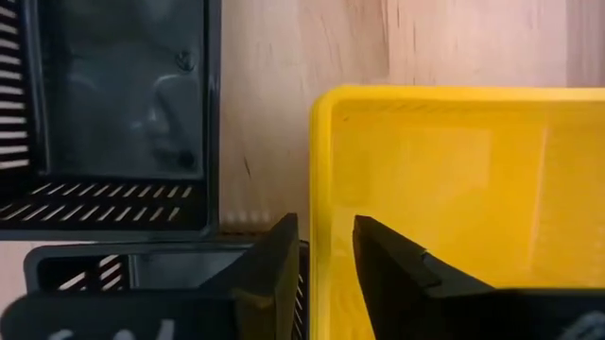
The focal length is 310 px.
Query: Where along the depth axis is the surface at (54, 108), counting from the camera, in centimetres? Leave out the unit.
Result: 15
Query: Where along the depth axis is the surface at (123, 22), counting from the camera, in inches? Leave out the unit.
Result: 6
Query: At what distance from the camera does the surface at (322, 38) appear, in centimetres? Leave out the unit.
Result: 16
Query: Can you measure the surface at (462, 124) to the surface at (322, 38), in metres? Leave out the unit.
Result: 0.09
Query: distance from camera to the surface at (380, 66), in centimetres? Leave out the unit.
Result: 17
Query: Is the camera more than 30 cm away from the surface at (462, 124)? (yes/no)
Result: no
